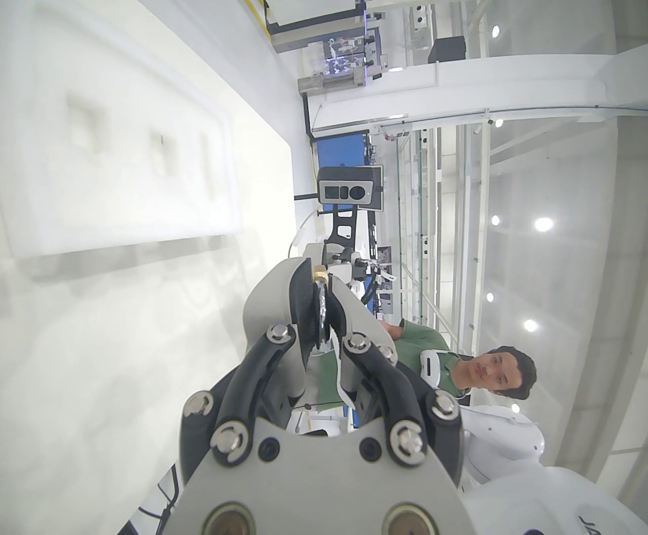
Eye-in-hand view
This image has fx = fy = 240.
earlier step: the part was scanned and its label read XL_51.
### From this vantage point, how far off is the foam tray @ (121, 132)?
About 23 cm

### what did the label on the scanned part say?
the label said XL_51.

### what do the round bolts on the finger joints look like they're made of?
they look like they're made of shiny metal.

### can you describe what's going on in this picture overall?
it's a sideways view past a gripper with its jaws closed around a small shiny item, next to a pale table with a recessed slab on it. someone in a green shirt stands nearby beside a white robot body. the room behind is bright, with ceiling lights and other equipment around.

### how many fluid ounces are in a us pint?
16 us fluid ounces

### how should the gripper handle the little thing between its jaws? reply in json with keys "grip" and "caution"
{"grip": "keep a steady, firm hold without squeezing too hard", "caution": "move slowly so the small item doesn't twist or slip out"}

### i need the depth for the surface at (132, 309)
About 27 cm

